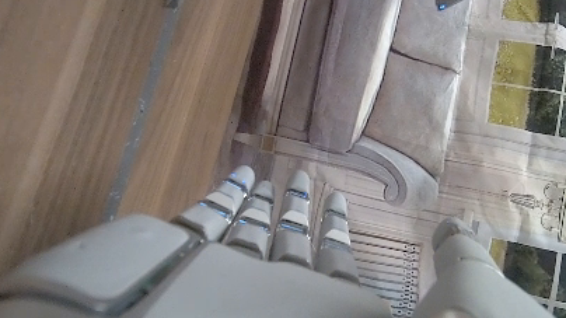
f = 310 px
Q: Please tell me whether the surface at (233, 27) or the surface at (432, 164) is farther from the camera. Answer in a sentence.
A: The farther one is the surface at (432, 164).
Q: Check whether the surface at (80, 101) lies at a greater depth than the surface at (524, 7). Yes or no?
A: no
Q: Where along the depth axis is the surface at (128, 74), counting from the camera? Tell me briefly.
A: 236 mm.
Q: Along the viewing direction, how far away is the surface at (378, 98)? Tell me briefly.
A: 549 mm, roughly.
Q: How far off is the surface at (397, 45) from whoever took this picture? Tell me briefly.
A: About 559 mm from the camera.
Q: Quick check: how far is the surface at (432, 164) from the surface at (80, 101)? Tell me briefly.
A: Somewhere around 517 mm.
